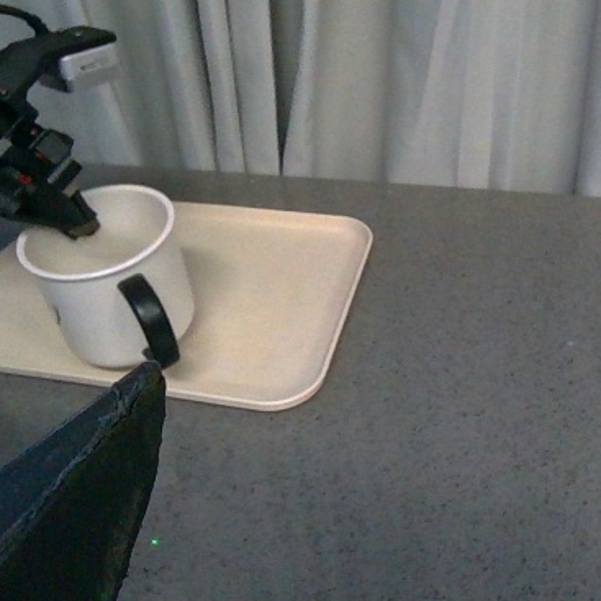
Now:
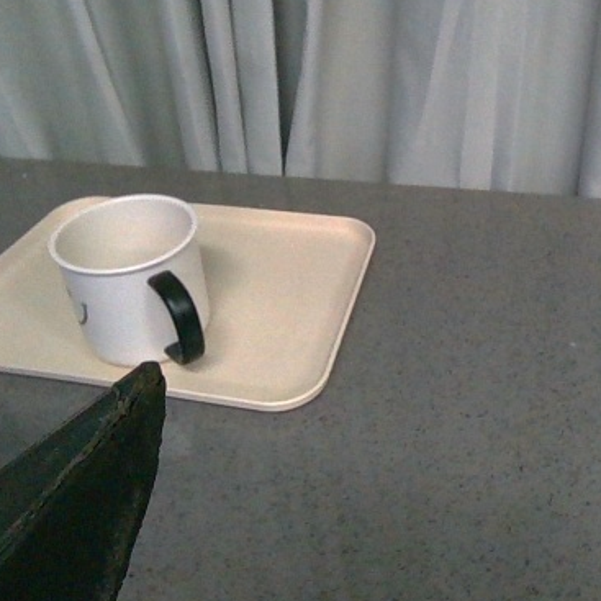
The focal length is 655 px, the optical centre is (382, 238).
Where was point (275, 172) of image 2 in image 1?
[273, 172]
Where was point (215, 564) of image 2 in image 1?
[210, 564]
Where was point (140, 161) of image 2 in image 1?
[137, 160]
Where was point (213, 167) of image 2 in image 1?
[211, 167]
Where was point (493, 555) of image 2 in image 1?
[490, 555]
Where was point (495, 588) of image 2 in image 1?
[491, 587]
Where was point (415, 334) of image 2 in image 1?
[412, 333]
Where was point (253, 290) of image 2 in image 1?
[249, 290]
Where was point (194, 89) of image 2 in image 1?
[191, 88]
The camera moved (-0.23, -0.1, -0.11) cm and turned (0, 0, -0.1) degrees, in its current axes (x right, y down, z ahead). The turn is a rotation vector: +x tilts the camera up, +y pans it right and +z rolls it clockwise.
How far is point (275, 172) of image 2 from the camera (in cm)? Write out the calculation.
Same point in image 1: (273, 172)
Lens distortion: small
Without the rotation = (273, 172) rotated by (0, 0, 0.1) degrees = (273, 172)
Disparity in x = 273 - 275 = -2 px, too small to triangulate
Estimated depth ~ 70.1 cm
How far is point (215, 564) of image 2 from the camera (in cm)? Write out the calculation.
Same point in image 1: (210, 564)
Lens distortion: small
Without the rotation = (210, 564) rotated by (0, 0, 0.1) degrees = (209, 564)
Disparity in x = 209 - 215 = -6 px, too small to triangulate
Estimated depth ~ 32.8 cm
